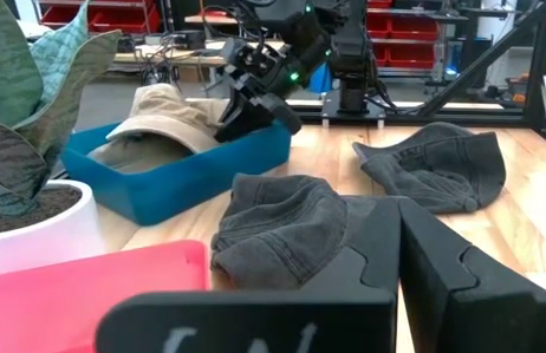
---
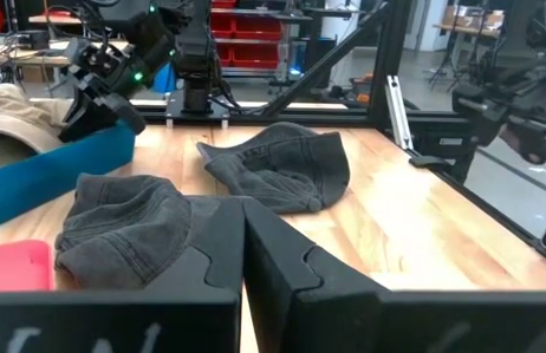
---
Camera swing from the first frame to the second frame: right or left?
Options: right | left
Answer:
right
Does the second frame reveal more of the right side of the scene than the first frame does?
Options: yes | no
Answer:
yes
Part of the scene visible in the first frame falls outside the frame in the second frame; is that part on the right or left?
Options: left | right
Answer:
left
